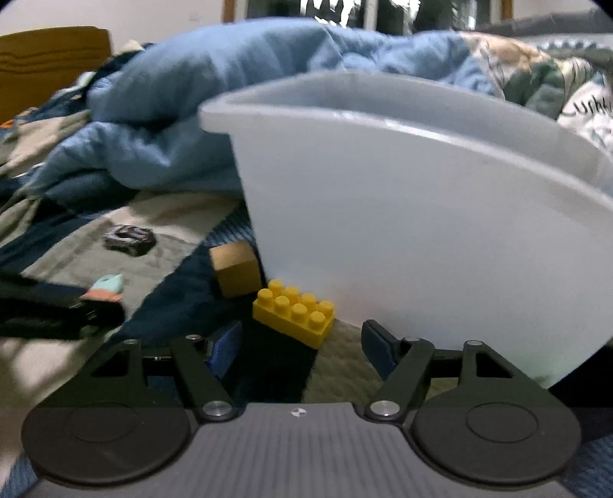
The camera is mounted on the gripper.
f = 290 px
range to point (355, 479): 37 millimeters
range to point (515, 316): 109 millimeters
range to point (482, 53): 223 millimeters
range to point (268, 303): 176 millimeters
